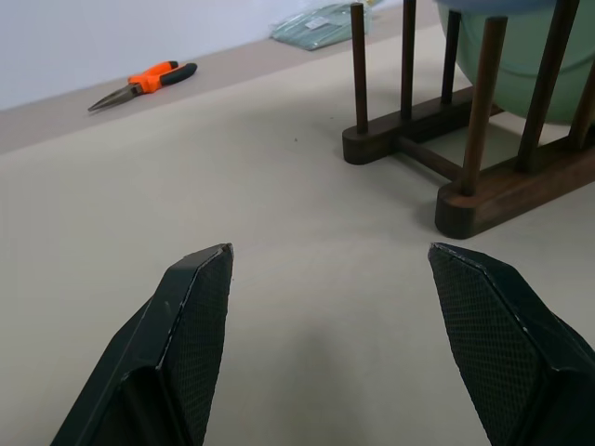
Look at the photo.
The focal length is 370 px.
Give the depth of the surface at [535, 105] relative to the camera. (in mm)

171 mm

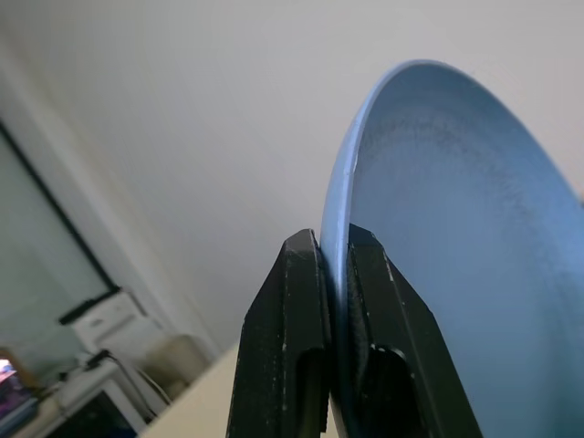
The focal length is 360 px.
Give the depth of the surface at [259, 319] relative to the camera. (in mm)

64 mm

